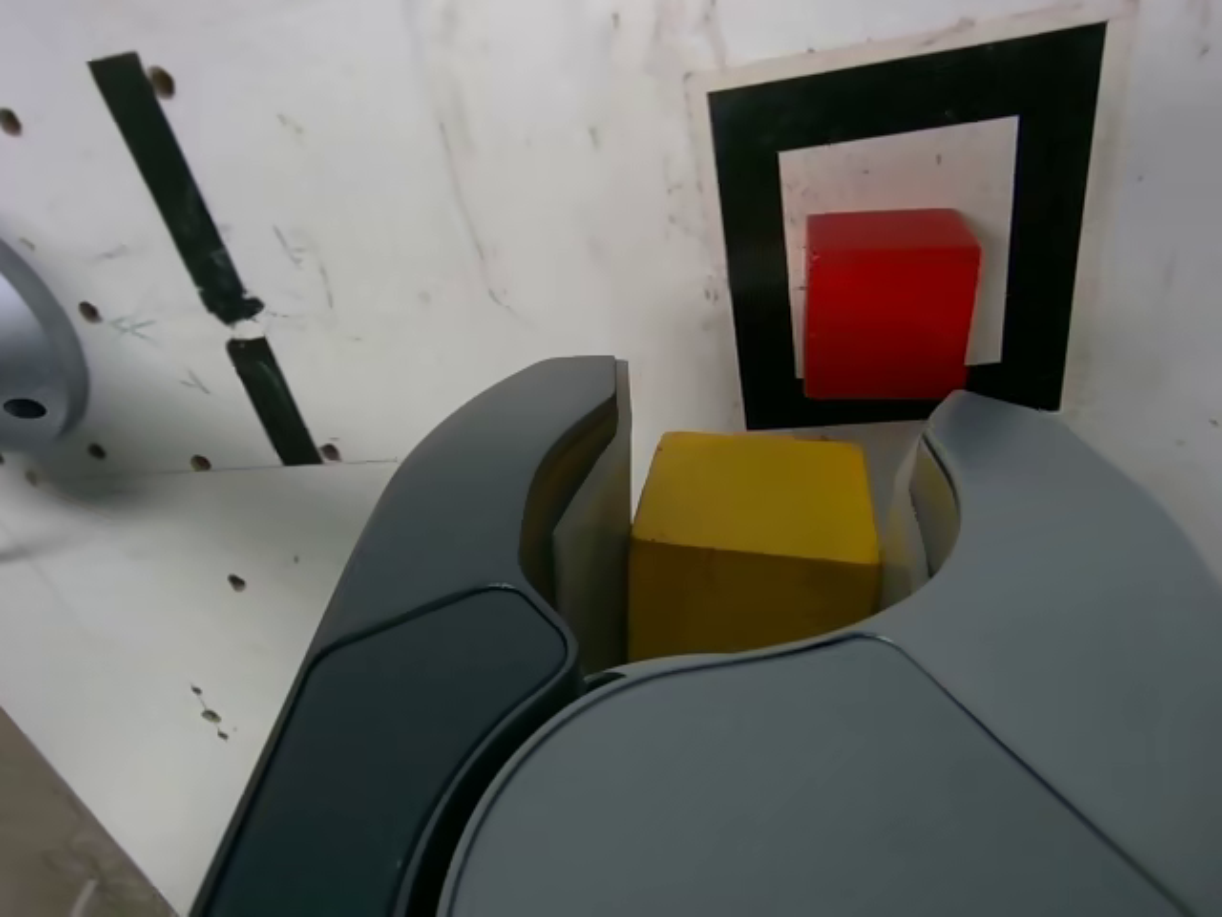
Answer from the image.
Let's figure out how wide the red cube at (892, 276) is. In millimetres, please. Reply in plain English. The span of the red cube at (892, 276) from edge to edge is 39 mm.
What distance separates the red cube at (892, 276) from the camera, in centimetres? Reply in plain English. The red cube at (892, 276) has a depth from the camera of 17.8 cm.
